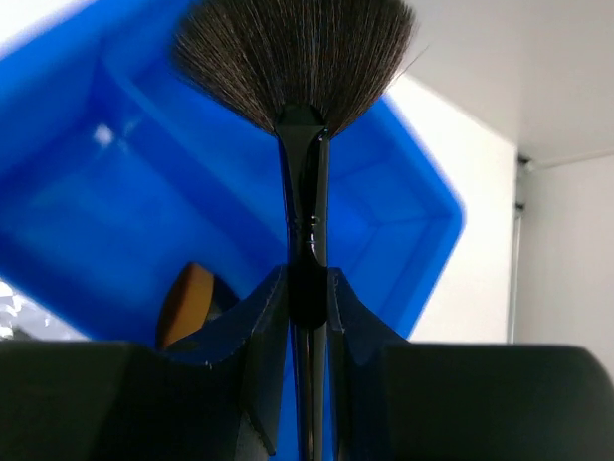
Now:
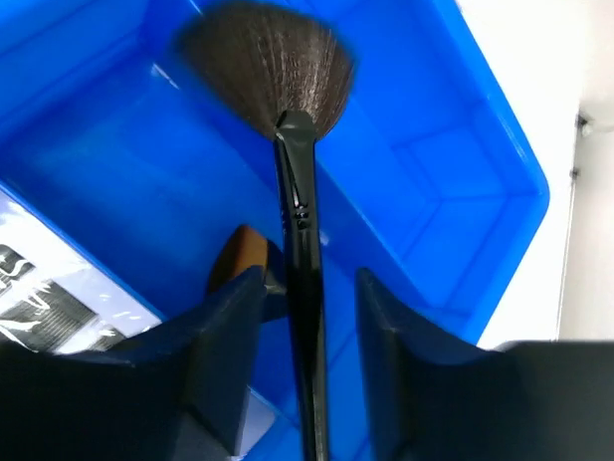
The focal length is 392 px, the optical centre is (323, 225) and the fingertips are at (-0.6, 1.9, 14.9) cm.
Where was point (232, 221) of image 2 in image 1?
[180, 261]
